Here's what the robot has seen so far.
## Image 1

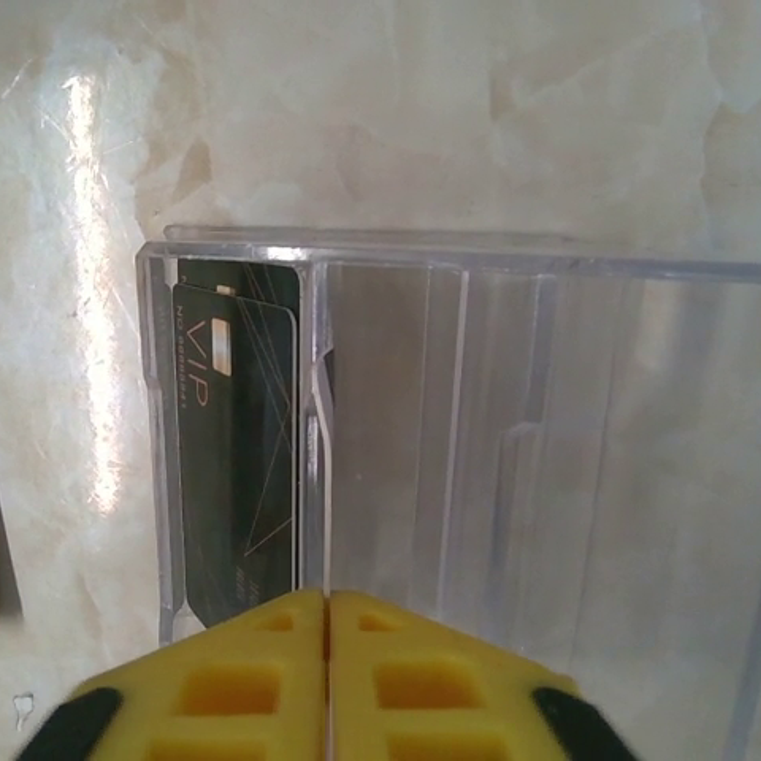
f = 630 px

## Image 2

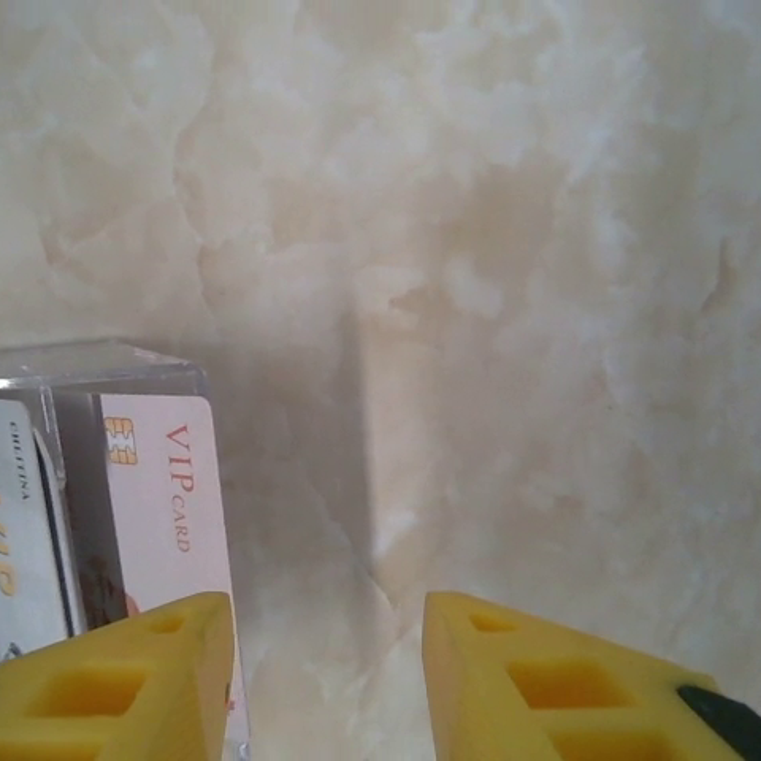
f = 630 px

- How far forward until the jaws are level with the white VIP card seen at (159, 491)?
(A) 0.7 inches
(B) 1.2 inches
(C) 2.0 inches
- C
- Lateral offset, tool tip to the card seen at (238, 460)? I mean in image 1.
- 0.7 inches to the left
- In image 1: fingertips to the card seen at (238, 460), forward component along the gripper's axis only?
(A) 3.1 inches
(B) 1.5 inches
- B
